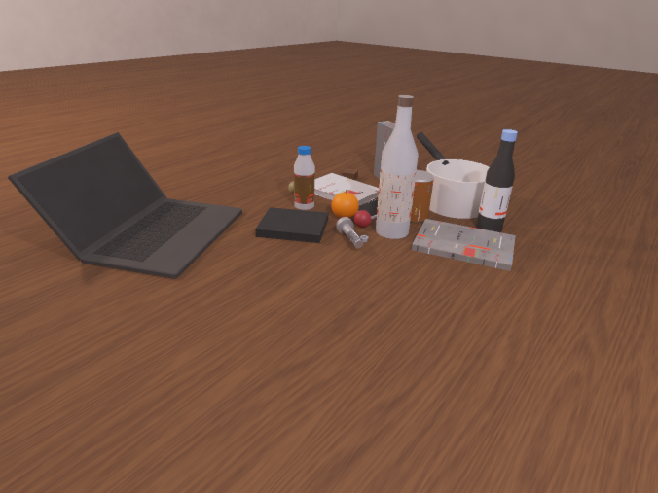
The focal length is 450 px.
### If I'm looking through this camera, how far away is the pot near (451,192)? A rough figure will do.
109 cm

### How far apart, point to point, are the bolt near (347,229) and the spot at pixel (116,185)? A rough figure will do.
53 cm

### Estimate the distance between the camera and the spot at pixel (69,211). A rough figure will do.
91 cm

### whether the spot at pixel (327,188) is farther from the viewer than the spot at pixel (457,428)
yes

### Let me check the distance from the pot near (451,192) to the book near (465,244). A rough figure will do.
18 cm

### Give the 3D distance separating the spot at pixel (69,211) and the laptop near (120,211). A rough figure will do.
12 cm

